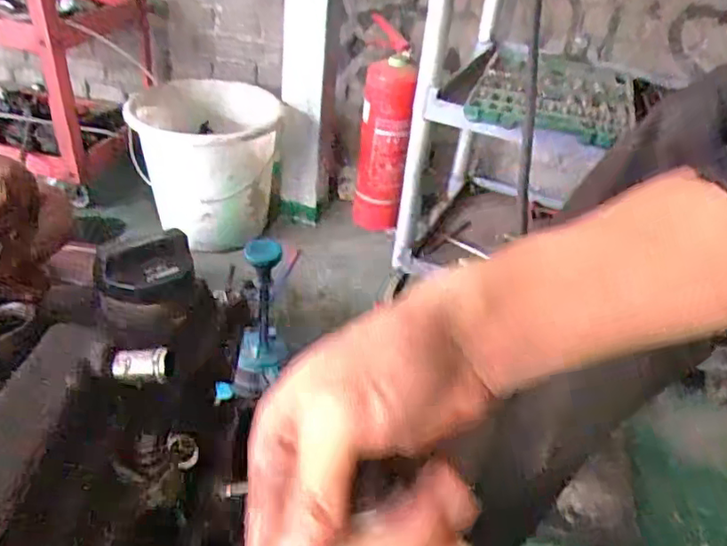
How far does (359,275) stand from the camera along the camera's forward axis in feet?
4.84

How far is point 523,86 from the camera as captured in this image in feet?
3.87

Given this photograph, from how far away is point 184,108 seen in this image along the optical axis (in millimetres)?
1427

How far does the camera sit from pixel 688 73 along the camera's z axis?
1605 mm

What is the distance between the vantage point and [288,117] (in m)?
1.47

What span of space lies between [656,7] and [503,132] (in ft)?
2.46

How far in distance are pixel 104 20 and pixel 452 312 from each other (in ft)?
4.86

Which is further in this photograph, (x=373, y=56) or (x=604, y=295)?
(x=373, y=56)

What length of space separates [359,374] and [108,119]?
1491mm

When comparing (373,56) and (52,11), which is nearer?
(52,11)

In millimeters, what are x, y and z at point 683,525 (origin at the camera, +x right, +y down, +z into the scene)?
(493, 389, 959)

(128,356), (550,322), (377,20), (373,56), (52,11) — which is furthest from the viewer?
(373,56)

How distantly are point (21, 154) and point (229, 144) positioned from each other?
53.6cm

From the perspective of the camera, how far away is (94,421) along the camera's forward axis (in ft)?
0.99

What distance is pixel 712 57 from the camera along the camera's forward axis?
1.59m

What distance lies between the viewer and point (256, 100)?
4.857 ft

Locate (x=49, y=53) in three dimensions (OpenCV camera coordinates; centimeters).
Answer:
(-64.8, -45.2, 128.3)

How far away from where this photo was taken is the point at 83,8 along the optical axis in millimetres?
1396

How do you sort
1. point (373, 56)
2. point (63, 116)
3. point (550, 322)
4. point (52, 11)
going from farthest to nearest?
point (373, 56) > point (63, 116) > point (52, 11) > point (550, 322)

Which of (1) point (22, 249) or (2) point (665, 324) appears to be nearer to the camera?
(2) point (665, 324)

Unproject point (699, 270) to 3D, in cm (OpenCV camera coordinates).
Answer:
(14.4, -0.1, 26.6)

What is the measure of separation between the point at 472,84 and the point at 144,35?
0.81 metres

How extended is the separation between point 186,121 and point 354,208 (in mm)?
480
